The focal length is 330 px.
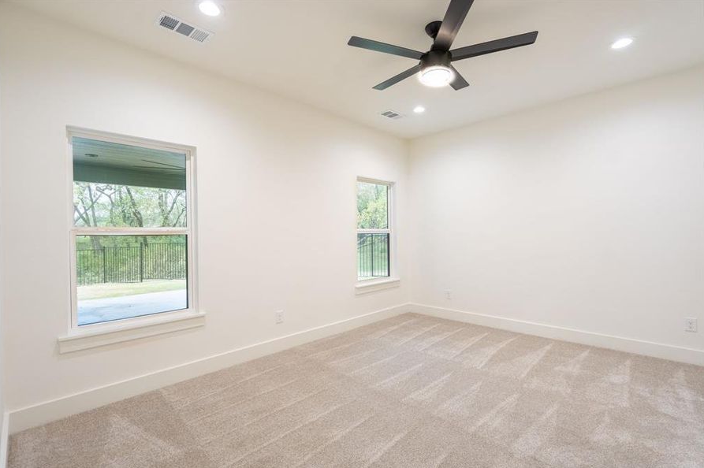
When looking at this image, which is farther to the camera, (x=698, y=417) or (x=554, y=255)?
(x=554, y=255)

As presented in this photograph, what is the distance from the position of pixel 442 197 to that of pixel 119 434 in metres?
4.39

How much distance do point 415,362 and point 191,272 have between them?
229cm

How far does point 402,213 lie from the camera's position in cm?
523

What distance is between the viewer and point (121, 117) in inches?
101

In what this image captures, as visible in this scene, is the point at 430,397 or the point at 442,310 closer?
the point at 430,397

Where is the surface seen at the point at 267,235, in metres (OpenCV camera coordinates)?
(-0.88, 0.01, 3.46)

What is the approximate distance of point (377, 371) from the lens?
3024 mm

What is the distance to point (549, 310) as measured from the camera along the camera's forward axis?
393 cm

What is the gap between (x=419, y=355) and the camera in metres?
3.41

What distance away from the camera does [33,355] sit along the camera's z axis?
2.21 metres

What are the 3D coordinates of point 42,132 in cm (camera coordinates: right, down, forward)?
(-212, -69, 226)

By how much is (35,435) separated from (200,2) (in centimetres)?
298

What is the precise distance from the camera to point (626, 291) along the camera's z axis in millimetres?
3430

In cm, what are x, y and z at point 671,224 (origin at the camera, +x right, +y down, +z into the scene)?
(307, -9, 319)

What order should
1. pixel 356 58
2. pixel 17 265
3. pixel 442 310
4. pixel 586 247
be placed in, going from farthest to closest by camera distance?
1. pixel 442 310
2. pixel 586 247
3. pixel 356 58
4. pixel 17 265

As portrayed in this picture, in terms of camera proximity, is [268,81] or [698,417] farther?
[268,81]

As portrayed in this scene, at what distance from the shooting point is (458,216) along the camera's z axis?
4.75 m

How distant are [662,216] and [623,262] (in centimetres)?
56

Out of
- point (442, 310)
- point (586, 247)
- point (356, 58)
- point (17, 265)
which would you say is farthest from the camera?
point (442, 310)

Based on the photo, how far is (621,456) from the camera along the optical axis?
186 cm

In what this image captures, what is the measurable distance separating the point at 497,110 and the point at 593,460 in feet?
11.9

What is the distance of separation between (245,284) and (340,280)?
134 centimetres
